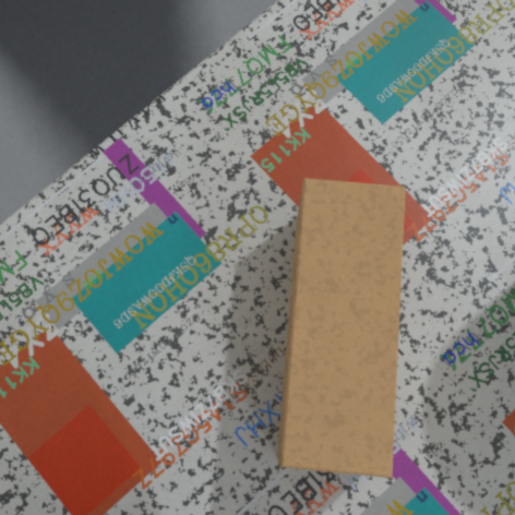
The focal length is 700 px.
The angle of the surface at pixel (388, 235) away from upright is 90°.
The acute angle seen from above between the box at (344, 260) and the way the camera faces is 6°.
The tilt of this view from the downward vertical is 13°.
